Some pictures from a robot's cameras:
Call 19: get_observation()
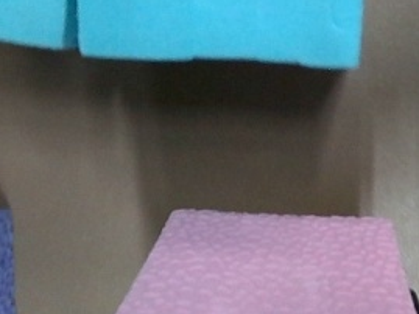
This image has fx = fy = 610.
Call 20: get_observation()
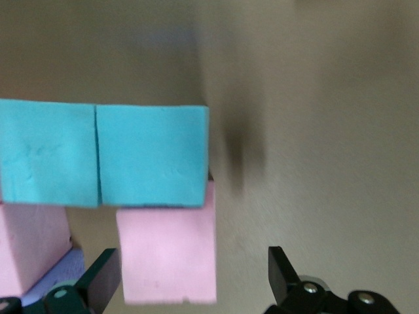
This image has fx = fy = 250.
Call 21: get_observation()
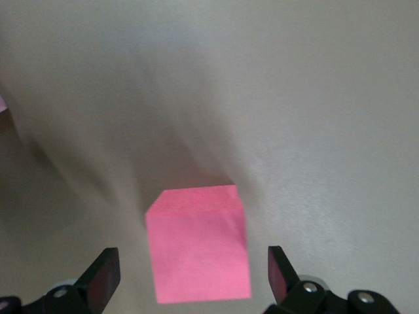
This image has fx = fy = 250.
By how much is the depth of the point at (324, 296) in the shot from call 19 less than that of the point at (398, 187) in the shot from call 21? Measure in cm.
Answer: 7.5 cm
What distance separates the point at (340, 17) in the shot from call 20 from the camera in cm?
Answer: 18.5 cm
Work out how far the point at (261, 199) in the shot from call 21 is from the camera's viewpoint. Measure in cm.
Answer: 20.9 cm
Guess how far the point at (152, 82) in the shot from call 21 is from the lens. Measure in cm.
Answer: 19.8 cm
